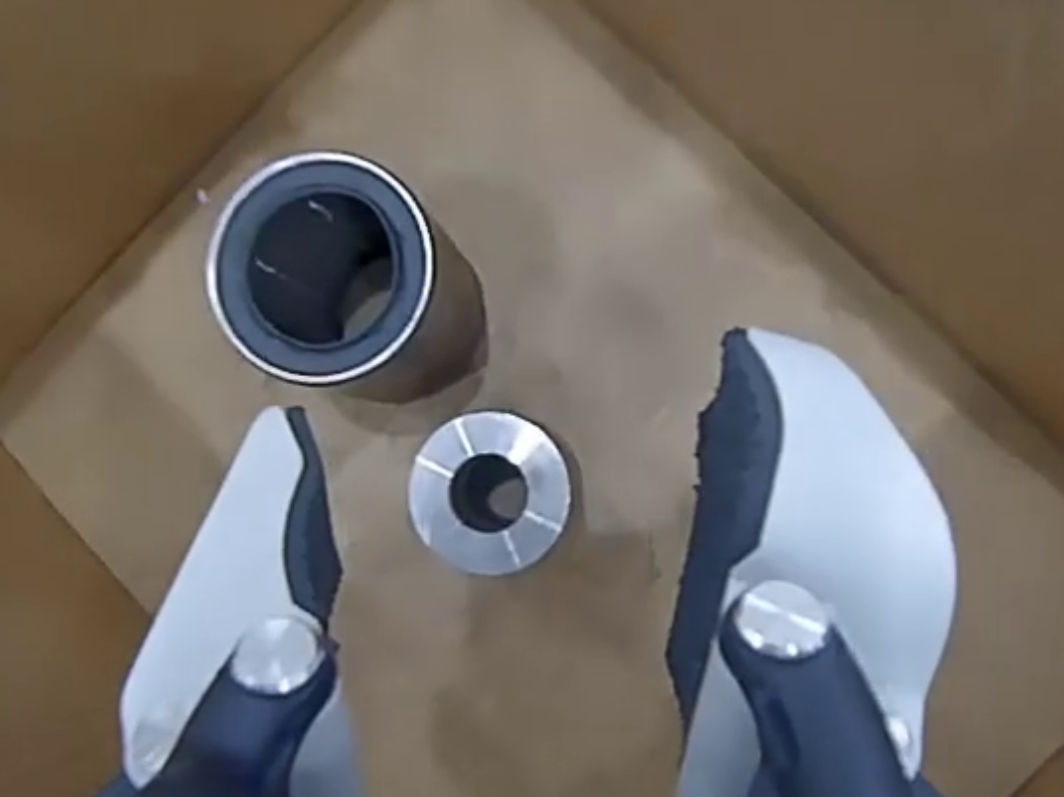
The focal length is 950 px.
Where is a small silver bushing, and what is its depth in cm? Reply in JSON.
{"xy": [488, 495], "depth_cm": 22.9}
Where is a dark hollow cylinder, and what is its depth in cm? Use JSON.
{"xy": [323, 289], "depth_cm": 23.1}
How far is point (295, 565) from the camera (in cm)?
10.1
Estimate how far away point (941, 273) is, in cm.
22.4
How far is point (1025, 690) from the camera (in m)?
0.243
